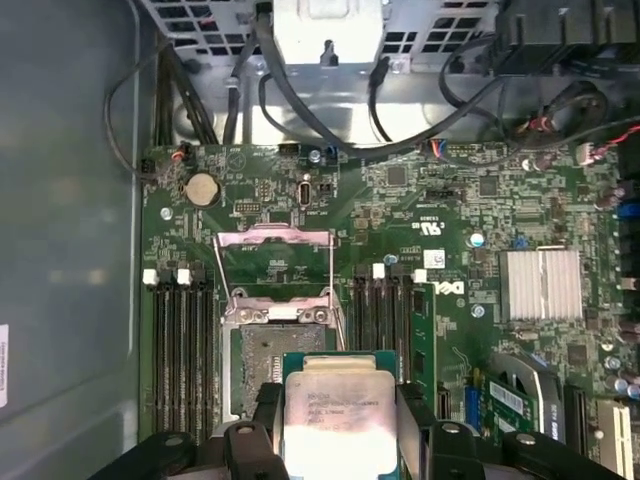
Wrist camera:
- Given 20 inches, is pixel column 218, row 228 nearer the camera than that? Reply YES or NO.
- YES
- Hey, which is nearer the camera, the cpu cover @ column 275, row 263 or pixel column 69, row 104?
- Pixel column 69, row 104
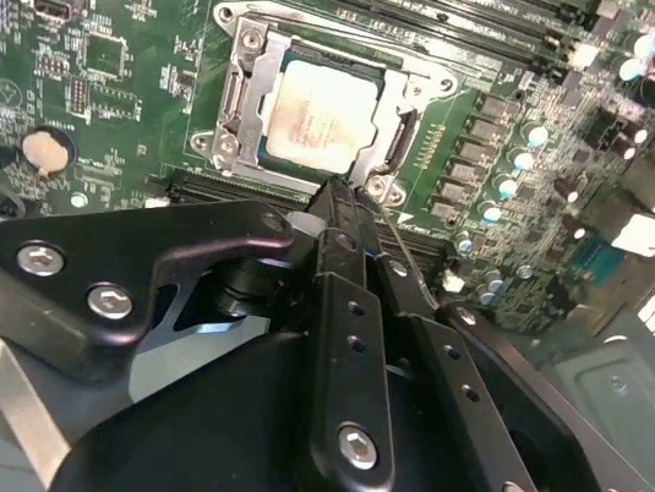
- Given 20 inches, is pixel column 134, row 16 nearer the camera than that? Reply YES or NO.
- YES
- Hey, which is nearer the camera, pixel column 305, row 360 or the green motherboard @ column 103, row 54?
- Pixel column 305, row 360
